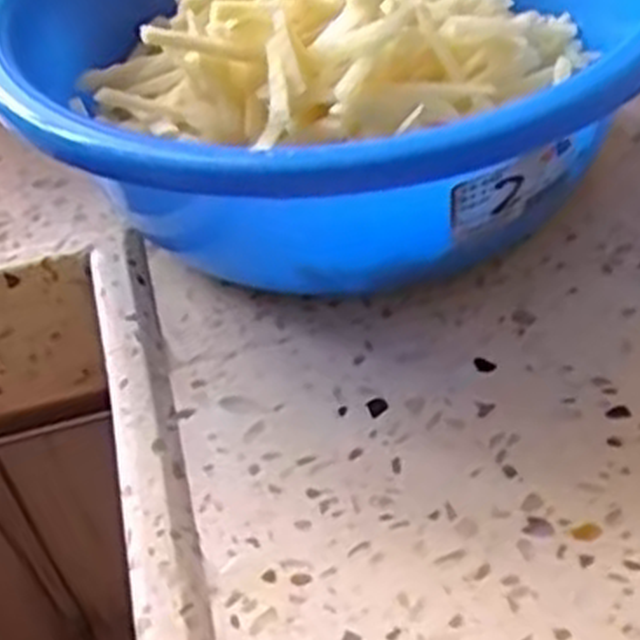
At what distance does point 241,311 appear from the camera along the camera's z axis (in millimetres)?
278

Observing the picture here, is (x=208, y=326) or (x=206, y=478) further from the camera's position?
(x=208, y=326)

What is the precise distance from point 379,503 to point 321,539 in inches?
0.62

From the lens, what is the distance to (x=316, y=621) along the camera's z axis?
207 millimetres

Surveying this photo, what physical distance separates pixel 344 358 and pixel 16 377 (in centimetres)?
12.1

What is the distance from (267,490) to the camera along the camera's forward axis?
0.23m

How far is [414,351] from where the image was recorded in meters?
0.26

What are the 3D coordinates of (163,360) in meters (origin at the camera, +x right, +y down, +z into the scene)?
(-0.041, 0.010, 0.265)

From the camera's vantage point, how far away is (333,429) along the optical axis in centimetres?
24.1

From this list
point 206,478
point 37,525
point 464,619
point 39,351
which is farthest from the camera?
point 37,525

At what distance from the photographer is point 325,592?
211 mm

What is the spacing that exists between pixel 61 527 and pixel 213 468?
20.0 cm

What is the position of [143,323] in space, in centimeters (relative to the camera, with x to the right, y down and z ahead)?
(-4.8, 0.1, 27.5)

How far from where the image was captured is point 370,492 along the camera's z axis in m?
0.23

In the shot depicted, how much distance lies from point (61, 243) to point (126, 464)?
0.301 ft

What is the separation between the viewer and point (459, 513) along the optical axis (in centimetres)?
22.1

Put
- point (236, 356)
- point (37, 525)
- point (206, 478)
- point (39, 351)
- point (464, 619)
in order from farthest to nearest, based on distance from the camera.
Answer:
point (37, 525) > point (39, 351) > point (236, 356) > point (206, 478) > point (464, 619)

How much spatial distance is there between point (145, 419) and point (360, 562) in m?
0.07

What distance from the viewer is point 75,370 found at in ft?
1.07

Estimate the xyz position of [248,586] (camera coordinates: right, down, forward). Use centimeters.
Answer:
(-1.5, 5.6, 21.5)

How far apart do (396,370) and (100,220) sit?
0.12m

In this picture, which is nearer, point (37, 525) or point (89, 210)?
point (89, 210)
